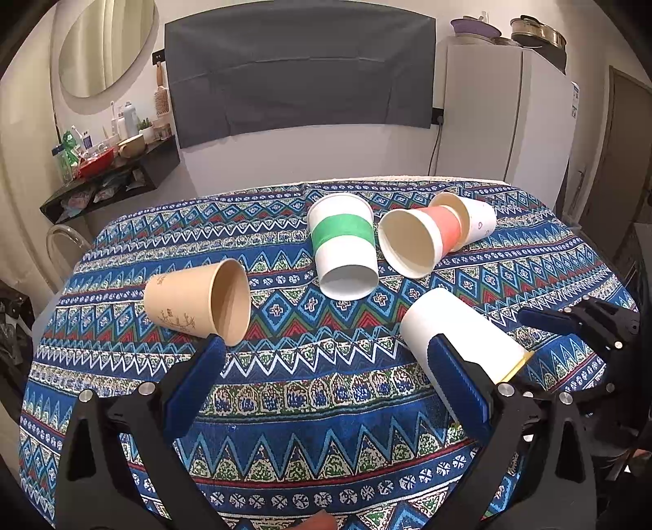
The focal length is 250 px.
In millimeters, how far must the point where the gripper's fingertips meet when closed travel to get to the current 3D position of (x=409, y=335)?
78

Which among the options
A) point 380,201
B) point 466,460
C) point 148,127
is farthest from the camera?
point 148,127

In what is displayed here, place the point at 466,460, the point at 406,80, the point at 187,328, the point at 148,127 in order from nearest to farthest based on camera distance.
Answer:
the point at 466,460, the point at 187,328, the point at 148,127, the point at 406,80

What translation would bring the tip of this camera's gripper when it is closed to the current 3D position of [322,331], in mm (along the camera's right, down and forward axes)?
(-3, 21, 81)

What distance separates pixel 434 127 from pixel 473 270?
1084mm

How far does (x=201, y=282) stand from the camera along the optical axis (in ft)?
0.547

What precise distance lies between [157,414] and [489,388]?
0.358 feet

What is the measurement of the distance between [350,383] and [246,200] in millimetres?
341

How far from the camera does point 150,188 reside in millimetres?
698

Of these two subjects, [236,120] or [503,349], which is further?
[236,120]

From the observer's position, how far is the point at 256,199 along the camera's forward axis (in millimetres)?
409

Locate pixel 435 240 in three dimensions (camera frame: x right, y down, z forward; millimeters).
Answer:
(104, -24, 221)

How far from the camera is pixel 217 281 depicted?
0.708ft

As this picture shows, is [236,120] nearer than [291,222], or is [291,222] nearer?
[291,222]

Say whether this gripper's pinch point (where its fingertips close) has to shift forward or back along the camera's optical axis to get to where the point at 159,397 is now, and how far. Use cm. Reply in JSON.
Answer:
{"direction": "back", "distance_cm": 7.0}

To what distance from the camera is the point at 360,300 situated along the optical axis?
24.0cm

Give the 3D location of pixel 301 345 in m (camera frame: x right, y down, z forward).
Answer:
(-0.020, 0.066, 0.200)

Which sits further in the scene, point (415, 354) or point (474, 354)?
point (415, 354)

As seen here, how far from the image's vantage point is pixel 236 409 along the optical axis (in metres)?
0.157

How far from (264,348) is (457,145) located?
119.5 cm

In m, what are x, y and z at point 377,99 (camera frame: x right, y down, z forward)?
(0.225, -0.720, 0.898)

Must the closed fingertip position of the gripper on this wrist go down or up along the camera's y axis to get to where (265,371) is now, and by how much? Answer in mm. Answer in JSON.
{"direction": "down", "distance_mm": 49}

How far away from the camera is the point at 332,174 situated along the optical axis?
1110 mm

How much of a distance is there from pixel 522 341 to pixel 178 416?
11.05 inches

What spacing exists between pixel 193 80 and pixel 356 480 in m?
1.171

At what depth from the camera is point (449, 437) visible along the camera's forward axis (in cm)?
13.4

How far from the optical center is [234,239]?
319 mm
